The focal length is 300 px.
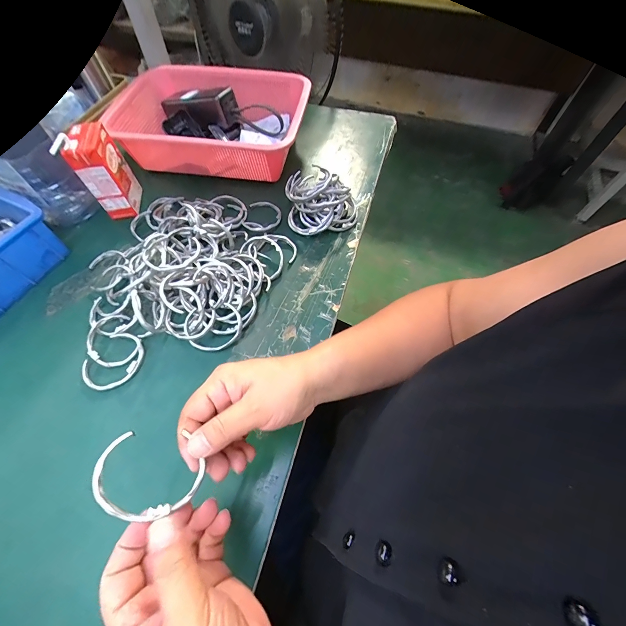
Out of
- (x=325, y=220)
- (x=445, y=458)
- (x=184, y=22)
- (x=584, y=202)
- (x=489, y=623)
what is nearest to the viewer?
(x=489, y=623)

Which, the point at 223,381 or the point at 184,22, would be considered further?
the point at 184,22

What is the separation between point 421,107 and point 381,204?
852 mm

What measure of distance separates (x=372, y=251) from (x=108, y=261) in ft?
3.427

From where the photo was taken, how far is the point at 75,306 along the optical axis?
383mm

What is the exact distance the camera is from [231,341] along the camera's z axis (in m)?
0.349

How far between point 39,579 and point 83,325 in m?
0.243

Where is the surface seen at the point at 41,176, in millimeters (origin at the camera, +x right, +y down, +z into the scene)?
(-380, -191, 422)

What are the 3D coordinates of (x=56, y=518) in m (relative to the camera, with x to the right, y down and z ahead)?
(-0.230, 0.185, 0.271)

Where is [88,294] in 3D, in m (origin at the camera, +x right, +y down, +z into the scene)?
(-0.290, -0.024, 0.390)

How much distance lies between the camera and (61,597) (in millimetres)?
249

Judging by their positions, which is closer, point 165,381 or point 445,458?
point 445,458

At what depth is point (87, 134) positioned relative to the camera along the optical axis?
387 millimetres

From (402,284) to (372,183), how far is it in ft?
2.589

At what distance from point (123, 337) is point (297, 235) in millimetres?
259

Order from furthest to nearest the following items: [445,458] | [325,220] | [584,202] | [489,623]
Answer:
[584,202], [325,220], [445,458], [489,623]

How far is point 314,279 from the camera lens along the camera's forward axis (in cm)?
40.2

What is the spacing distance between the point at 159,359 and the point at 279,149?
0.317 metres

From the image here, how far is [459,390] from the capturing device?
20.0 cm

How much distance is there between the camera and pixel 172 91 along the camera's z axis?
546mm

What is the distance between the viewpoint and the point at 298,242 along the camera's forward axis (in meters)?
0.434

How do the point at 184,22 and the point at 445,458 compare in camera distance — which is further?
the point at 184,22

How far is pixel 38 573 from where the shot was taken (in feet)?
0.831
